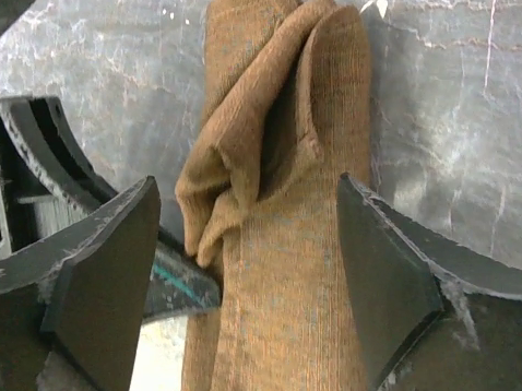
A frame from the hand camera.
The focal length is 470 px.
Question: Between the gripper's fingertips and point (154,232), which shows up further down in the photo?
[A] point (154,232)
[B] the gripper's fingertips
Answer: [A]

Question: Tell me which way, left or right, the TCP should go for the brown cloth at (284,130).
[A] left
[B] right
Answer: [B]

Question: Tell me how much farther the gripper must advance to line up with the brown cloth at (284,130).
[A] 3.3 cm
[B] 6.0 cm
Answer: [A]

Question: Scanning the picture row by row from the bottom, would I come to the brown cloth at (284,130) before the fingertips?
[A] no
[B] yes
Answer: [A]

